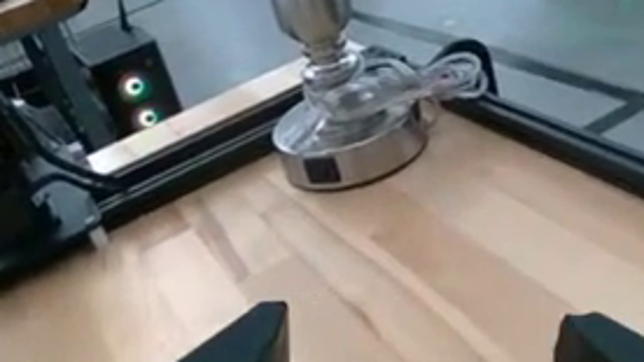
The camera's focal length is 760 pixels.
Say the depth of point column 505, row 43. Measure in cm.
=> 294.8
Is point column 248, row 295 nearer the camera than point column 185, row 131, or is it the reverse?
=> point column 248, row 295
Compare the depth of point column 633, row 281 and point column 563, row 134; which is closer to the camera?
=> point column 633, row 281
